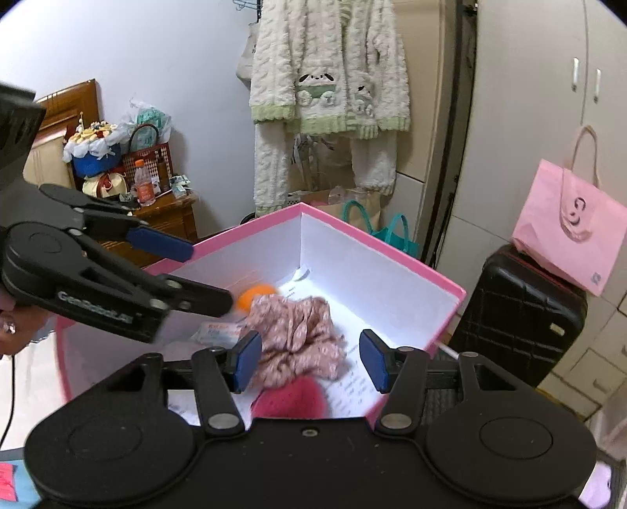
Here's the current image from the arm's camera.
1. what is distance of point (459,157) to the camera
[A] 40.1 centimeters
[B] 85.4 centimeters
B
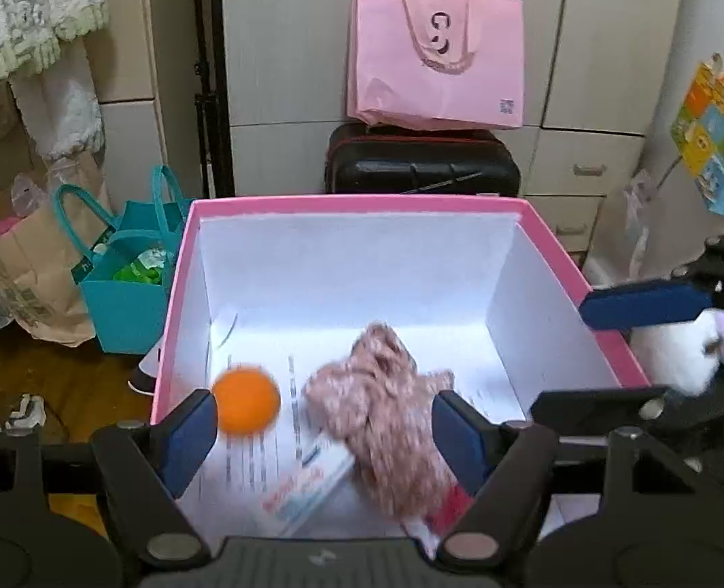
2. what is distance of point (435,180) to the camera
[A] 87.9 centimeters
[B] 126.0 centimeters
A
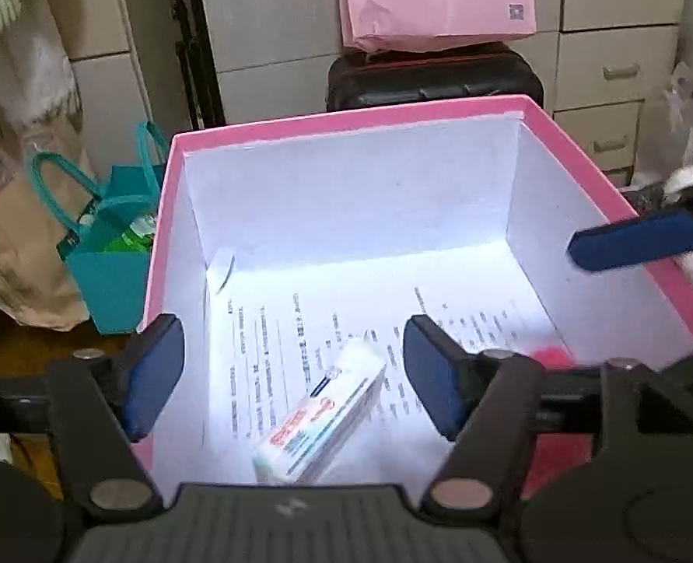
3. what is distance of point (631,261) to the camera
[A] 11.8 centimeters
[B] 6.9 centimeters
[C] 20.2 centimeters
C
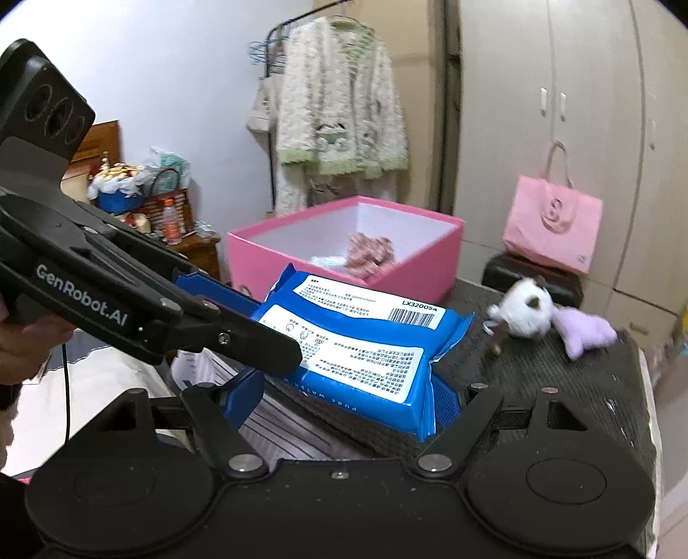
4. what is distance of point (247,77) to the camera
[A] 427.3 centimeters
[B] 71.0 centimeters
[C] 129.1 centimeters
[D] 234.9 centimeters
C
